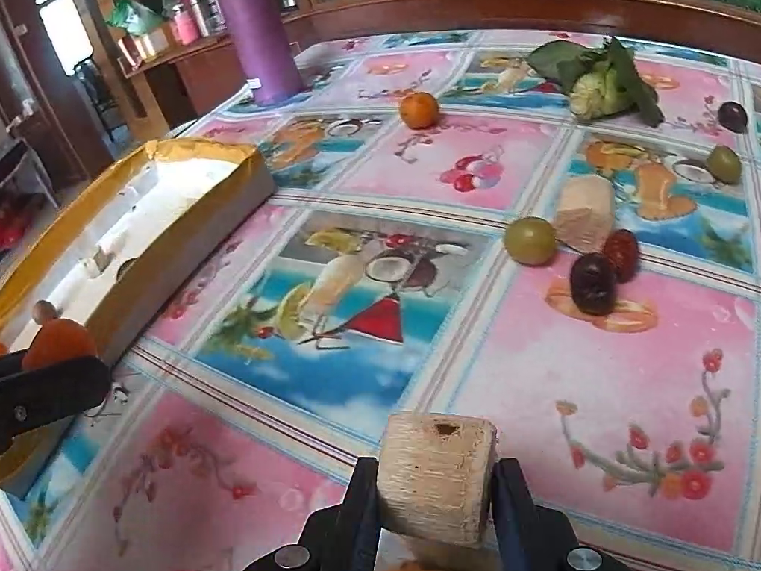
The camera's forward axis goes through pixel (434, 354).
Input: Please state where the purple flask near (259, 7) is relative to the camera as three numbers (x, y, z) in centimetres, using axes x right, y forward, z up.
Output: [-18.9, 37.1, 37.8]
